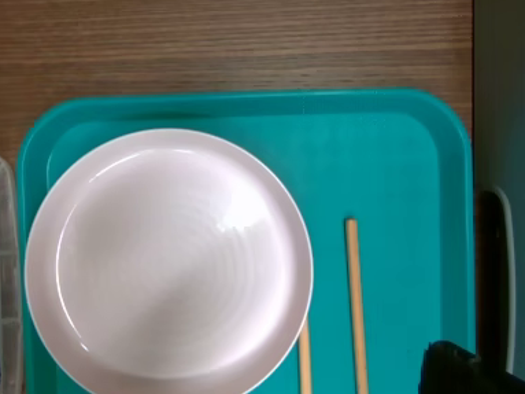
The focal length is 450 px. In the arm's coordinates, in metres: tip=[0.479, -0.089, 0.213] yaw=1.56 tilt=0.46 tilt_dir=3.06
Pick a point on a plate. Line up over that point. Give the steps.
Plate: pixel (169, 269)
Going straight down, the gripper lands at: (198, 249)
Gap right in the image ≈ -0.019 m
Gap up in the image ≈ -0.014 m
Image right, in the arm's axes = (cos(yaw), sin(yaw)) = (cos(1.56), sin(1.56)) = (0.011, 1.000)
Image up, in the arm's axes = (-sin(yaw), cos(yaw)) = (-1.000, 0.011)
Move = gap right × image right + gap up × image up = -0.019 × (0.011, 1.000) + (-0.014) × (-1.000, 0.011) = (0.014, -0.019) m
Goal = tip + move = (0.479, -0.089) + (0.014, -0.019) = (0.493, -0.108) m
Length of the move = √(0.014² + (-0.019)²) = 0.024 m
Lined up before moving (within 0.02 m)? 0.024 ≥ 0.02, so no
